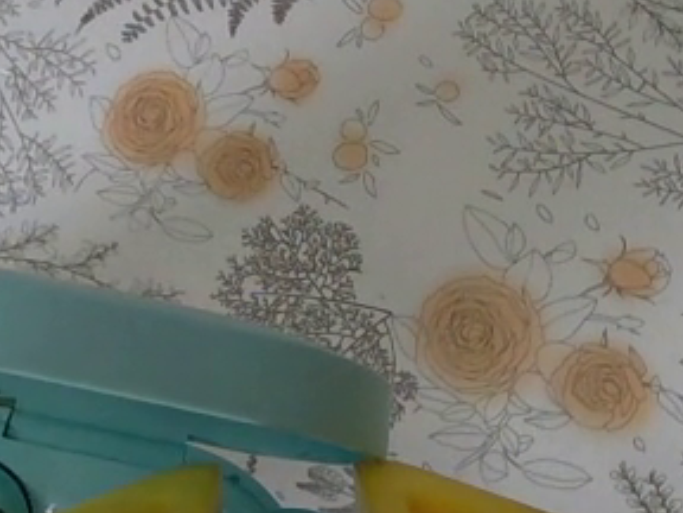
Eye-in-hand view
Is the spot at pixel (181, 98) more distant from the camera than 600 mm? no
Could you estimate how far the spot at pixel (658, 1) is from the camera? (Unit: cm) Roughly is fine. approx. 34 cm
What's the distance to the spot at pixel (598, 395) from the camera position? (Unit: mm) approx. 307 mm
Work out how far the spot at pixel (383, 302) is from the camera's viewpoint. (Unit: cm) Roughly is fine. approx. 32 cm
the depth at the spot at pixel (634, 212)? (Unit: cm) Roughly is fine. approx. 32 cm
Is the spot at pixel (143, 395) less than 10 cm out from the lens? yes
